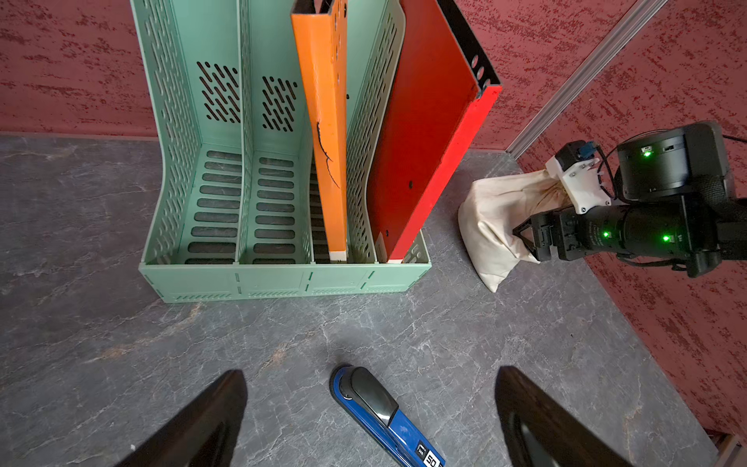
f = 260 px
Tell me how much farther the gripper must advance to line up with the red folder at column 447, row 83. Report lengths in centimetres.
About 15.3 centimetres.
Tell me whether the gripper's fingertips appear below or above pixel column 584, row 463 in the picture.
Above.
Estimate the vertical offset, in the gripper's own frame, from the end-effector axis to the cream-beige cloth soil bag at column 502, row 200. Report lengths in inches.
2.8 inches down.
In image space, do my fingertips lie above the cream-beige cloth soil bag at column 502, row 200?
No.
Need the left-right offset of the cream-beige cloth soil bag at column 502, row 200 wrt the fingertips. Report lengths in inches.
9.0 inches right.
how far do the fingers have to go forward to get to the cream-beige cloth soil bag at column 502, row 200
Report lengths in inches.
About 14.5 inches.
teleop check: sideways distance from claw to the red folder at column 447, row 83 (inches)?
2.2 inches right.
